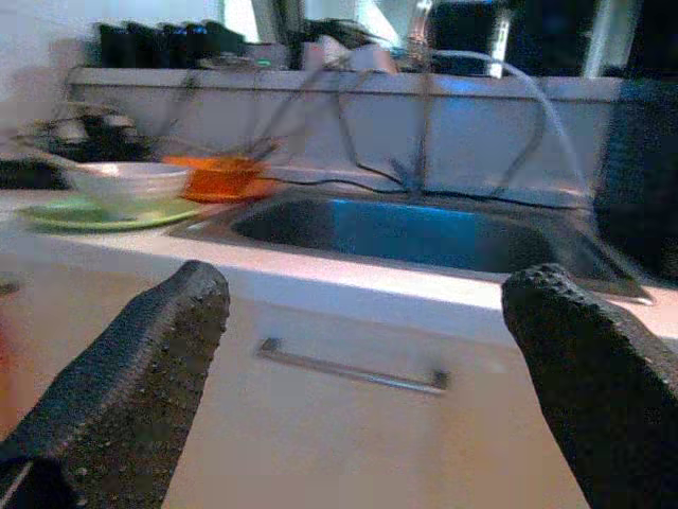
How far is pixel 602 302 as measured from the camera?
0.252 feet

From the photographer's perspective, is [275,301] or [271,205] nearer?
[275,301]

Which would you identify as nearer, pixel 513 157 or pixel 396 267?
pixel 396 267

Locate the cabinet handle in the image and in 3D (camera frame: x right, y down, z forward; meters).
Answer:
(356,369), at (0.020, 0.121, 0.431)

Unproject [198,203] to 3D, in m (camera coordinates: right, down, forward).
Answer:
(-0.218, -0.073, 0.670)

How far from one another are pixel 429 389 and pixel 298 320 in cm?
14.6

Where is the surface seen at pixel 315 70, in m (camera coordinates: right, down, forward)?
(-0.046, -0.381, 0.902)

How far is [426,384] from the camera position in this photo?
41.3 centimetres

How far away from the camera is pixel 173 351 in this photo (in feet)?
0.240

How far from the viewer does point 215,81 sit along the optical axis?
935 mm

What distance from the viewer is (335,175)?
93.3 cm

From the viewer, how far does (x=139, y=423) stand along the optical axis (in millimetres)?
62

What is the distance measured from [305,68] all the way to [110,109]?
0.497 m

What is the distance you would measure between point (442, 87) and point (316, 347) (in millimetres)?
592

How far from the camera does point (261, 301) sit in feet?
1.460

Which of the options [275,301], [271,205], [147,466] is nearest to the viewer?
[147,466]

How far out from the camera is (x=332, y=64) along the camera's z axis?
2.857 feet

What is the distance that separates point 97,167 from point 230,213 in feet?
0.682
